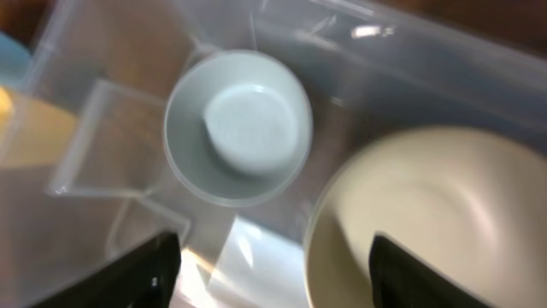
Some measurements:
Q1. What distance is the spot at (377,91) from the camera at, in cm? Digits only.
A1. 22.2

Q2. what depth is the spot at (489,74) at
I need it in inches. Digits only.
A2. 6.1

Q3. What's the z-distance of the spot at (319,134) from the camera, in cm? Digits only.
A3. 28.2

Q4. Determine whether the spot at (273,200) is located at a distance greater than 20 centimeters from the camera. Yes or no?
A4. yes

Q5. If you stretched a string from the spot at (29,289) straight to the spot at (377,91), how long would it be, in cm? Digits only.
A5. 30.9

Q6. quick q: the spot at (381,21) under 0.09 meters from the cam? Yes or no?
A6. no

